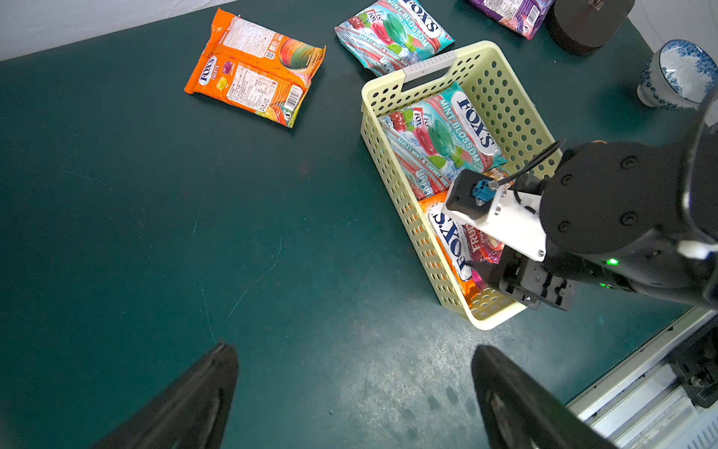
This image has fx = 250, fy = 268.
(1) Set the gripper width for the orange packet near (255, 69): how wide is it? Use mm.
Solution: Around 163 mm.
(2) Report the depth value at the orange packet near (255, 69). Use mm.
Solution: Around 358 mm.
